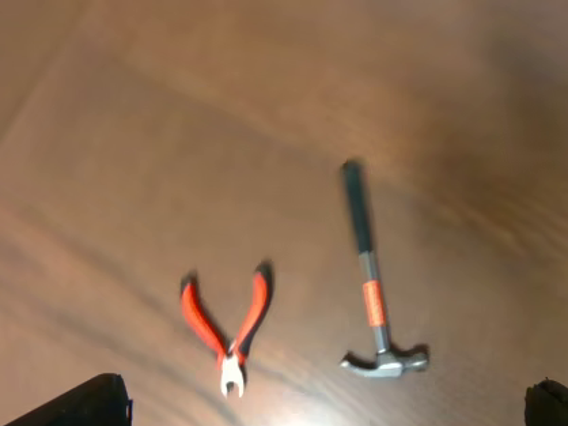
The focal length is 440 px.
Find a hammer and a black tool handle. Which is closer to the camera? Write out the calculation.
Hammer: pixel (397, 361), depth: about 34.8 cm
Black tool handle: pixel (351, 169), depth: about 38.9 cm
Compare the depths: 34.8 < 38.9
Answer: hammer
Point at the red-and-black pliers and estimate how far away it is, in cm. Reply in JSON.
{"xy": [231, 354], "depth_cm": 37.3}
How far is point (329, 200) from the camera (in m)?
0.39
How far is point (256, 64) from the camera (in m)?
0.42
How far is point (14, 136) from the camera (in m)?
0.45
